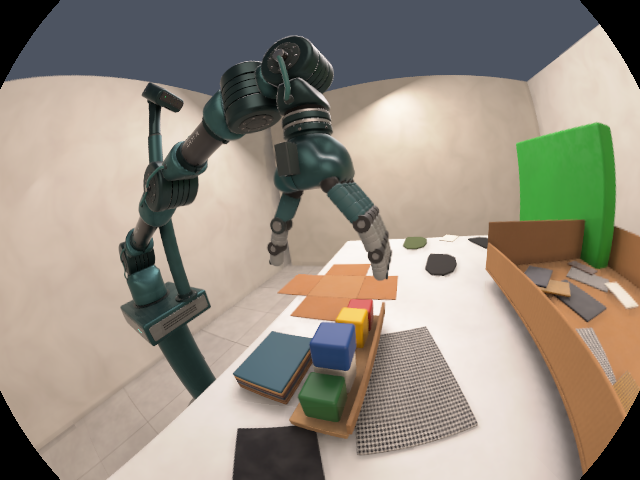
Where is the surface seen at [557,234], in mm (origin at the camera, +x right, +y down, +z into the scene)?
(865, -20, 424)

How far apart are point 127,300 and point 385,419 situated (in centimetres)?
177.0

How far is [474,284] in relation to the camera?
59.3 centimetres

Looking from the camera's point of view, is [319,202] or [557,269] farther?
[319,202]

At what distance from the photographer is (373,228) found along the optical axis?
20.0cm

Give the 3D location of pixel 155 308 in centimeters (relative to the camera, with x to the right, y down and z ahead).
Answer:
(-56.6, 23.6, 55.4)

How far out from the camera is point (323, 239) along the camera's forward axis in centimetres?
293.1

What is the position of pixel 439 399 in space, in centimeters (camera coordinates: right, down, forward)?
(20.8, 27.8, 25.6)

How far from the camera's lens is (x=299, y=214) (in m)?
2.962

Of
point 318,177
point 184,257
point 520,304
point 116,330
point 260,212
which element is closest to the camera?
point 318,177

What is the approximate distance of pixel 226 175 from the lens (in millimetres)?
2150

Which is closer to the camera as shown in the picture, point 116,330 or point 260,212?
point 116,330

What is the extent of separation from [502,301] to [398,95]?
99.42 inches

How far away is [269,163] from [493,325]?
10.160 feet

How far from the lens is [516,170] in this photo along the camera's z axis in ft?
5.622

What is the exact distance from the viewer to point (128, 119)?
1.011 m

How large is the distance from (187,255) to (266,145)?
1.960m

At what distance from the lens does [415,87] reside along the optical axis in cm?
192.6

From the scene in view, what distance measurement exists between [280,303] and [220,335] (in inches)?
28.33

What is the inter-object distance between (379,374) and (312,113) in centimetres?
44.9

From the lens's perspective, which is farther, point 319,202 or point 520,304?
point 319,202

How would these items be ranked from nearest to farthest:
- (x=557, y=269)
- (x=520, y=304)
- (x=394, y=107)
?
(x=520, y=304) → (x=557, y=269) → (x=394, y=107)

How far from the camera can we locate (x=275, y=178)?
8.95 inches
